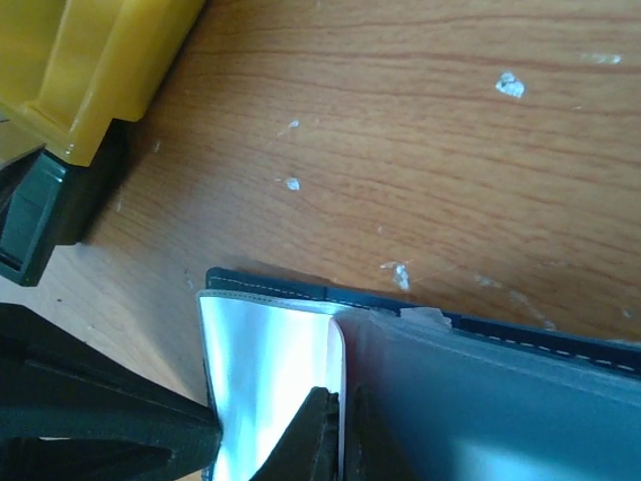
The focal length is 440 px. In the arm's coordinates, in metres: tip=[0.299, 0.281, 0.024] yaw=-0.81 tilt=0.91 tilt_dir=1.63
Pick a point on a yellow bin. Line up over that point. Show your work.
Yellow bin: pixel (75, 58)
Spot straight below the gripper: (379, 394)
Offset right in the image ≈ -0.107 m
Offset up in the image ≈ 0.108 m
Image right, in the arm's axes = (cos(yaw), sin(yaw)) = (cos(-0.81), sin(-0.81)) = (0.689, -0.724)
Image up, in the arm's axes = (-sin(yaw), cos(yaw)) = (0.724, 0.689)
Move = offset right × image right + offset up × image up = -0.107 × (0.689, -0.724) + 0.108 × (0.724, 0.689) = (0.004, 0.152) m
Goal = tip + move = (0.299, 0.281) + (0.004, 0.152) = (0.303, 0.433) m
Length of the move = √(0.004² + 0.152²) = 0.152 m
Lined up to begin with (within 0.02 m)? 0.152 ≥ 0.02, so no
